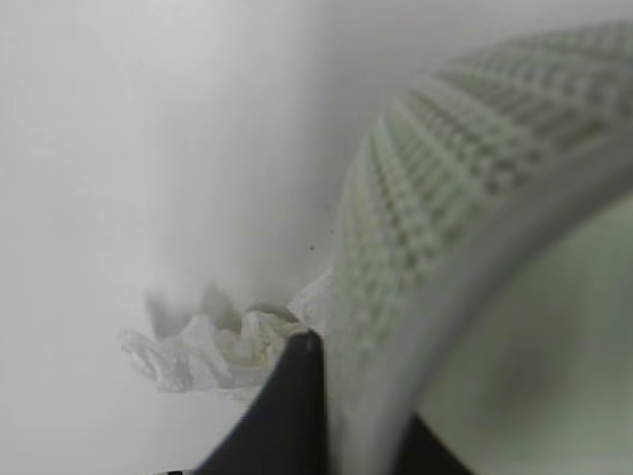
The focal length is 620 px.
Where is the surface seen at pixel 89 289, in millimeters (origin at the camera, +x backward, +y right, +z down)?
(-244, -89, 20)

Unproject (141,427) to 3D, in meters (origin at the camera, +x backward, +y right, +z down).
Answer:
(-0.273, -0.076, 0.082)

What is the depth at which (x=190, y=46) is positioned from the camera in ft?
0.672

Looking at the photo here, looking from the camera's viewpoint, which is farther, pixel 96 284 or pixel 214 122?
pixel 96 284

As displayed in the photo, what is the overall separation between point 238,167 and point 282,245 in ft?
0.113

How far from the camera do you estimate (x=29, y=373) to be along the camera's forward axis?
26.1 cm

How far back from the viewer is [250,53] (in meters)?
0.206

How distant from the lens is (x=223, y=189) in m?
0.226

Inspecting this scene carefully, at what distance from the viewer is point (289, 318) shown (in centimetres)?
24.7

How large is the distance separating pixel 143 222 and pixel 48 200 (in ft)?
0.113

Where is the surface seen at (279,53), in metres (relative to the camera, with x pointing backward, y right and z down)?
(-0.206, -0.012, -0.061)

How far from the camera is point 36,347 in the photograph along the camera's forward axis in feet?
0.838

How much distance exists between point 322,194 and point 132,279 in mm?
81

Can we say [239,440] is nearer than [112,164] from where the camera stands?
Yes

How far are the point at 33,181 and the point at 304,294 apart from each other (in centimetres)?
10.8

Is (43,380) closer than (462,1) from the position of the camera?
No

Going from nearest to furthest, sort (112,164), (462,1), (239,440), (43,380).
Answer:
(239,440), (462,1), (112,164), (43,380)

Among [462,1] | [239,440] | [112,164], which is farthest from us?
[112,164]

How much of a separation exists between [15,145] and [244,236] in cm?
8.6

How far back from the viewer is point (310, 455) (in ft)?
0.264

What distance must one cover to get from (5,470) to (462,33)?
266 millimetres

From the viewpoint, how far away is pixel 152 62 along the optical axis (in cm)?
20.7

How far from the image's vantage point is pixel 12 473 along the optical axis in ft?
0.932
